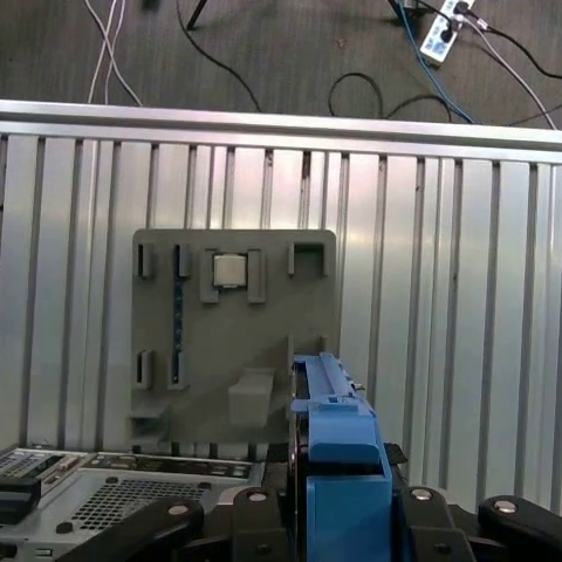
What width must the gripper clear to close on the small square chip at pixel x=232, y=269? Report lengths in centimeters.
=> roughly 3.2 centimeters
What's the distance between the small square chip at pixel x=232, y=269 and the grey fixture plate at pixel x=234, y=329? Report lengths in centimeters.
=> roughly 6.1 centimeters
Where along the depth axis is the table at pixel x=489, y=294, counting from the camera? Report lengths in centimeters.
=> roughly 48.5 centimeters
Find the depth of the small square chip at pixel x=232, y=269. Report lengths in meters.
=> roughly 0.466 meters
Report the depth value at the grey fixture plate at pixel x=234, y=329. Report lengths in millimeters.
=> roughly 473 millimeters
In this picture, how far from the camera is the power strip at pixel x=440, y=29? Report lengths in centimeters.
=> roughly 132.2 centimeters
